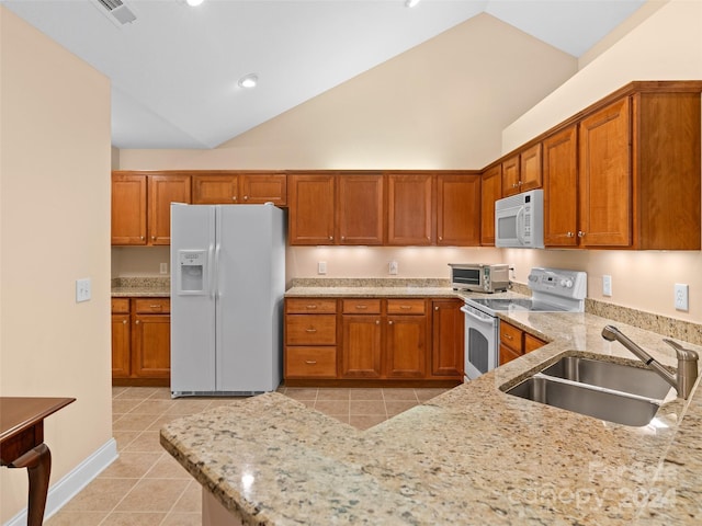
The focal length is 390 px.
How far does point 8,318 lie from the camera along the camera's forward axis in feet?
5.68

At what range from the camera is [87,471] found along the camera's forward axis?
2.26m

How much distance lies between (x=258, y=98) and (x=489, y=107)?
8.23 ft

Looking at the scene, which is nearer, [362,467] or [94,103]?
[362,467]

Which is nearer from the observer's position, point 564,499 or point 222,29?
point 564,499

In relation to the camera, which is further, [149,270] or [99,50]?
[149,270]

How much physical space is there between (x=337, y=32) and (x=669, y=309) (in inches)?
120

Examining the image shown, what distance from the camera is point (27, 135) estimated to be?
5.96ft

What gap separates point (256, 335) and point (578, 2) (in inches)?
161

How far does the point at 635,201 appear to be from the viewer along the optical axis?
74.4 inches

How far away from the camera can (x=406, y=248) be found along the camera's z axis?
4359 millimetres

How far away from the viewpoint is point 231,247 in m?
3.54

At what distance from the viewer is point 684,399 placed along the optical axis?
1.18m

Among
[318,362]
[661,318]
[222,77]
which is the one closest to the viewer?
[661,318]

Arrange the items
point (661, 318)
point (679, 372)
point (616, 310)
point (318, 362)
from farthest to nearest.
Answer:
1. point (318, 362)
2. point (616, 310)
3. point (661, 318)
4. point (679, 372)

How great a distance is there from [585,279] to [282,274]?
2668 mm

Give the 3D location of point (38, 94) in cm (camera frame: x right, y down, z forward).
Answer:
(-151, -82, 188)

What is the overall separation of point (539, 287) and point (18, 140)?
3.47 m

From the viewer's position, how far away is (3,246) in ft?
5.59

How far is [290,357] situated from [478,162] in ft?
9.62

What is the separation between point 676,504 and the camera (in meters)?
0.47

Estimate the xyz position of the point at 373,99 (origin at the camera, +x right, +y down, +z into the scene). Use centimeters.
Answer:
(25, -184, 436)

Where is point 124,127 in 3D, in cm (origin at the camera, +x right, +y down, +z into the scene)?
(-209, -125, 358)
